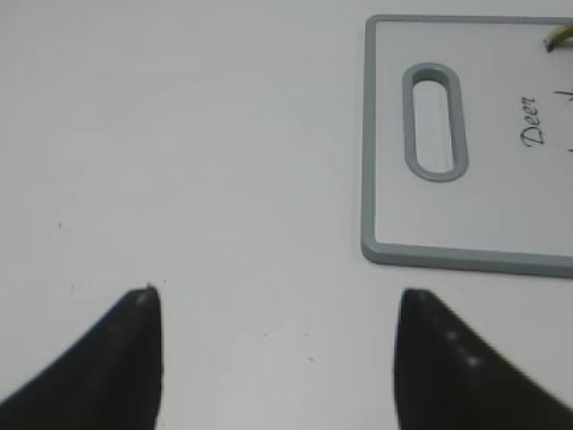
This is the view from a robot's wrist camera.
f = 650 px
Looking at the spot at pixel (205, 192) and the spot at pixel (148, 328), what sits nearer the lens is the spot at pixel (148, 328).
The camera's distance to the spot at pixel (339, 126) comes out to 46 cm.
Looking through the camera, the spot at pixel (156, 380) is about 12 cm away.
